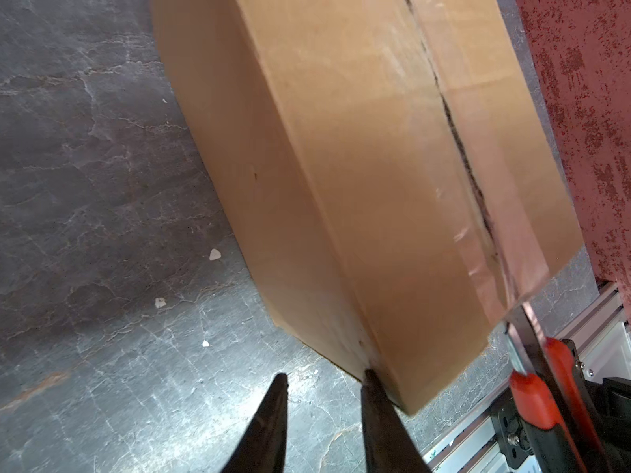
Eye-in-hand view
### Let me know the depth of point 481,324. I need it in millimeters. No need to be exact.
82 mm

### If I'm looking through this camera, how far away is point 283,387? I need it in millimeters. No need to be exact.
87 mm

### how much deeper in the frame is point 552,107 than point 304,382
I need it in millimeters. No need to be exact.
274 mm

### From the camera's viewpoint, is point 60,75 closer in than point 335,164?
no

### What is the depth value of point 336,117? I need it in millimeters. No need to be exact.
68 mm

